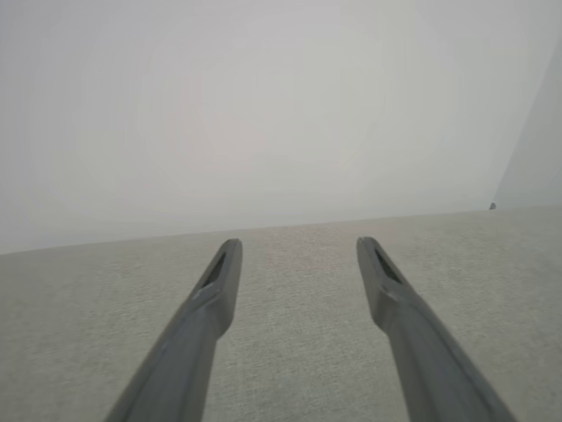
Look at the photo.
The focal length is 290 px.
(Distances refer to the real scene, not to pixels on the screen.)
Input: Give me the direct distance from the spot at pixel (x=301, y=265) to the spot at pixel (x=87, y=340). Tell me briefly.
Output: Around 19.2 centimeters.
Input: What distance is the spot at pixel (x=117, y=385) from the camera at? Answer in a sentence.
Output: That's 18.7 centimeters.
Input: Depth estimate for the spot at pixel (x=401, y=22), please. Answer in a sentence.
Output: It's about 45.3 centimeters away.
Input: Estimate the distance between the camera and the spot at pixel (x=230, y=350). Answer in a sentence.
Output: The depth is 20.9 centimeters.
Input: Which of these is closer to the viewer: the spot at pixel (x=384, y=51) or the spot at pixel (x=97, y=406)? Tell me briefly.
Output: The spot at pixel (x=97, y=406), by the look of it.
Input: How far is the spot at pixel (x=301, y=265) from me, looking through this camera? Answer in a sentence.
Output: Its depth is about 30.1 centimeters.
